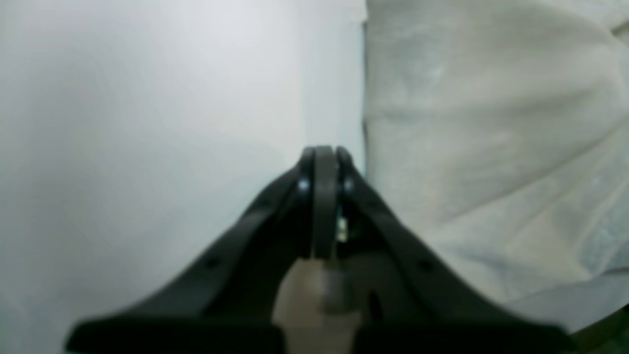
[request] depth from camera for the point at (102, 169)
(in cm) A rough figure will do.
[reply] The depth is 11 cm.
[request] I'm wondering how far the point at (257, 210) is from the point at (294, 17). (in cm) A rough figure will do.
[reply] approx 8 cm
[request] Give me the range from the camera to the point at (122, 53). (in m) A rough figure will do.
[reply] I'd estimate 0.10 m.
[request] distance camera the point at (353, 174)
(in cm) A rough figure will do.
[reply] I'd say 10 cm.
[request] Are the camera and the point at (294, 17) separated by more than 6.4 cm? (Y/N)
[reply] Y
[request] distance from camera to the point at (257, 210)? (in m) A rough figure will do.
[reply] The depth is 0.08 m.
